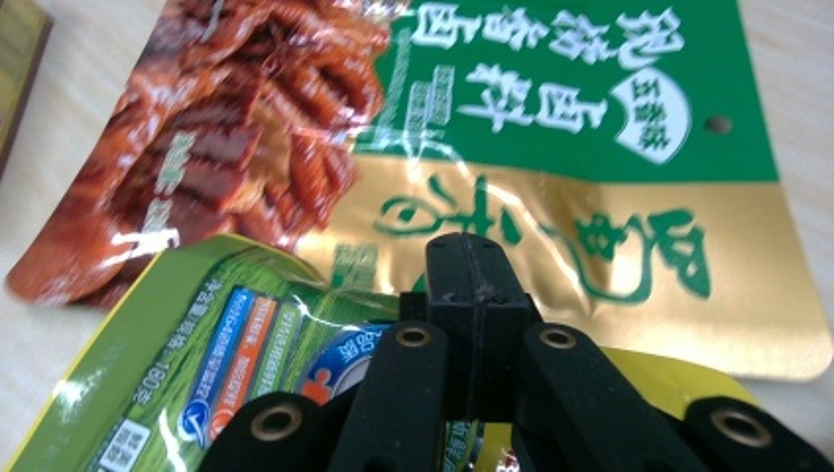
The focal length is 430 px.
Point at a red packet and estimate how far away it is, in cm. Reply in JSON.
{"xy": [225, 138], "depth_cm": 14.5}
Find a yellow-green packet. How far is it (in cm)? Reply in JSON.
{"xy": [195, 362], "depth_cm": 9.8}
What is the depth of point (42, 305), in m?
0.13
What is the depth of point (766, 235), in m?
0.13
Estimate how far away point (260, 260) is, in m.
0.11
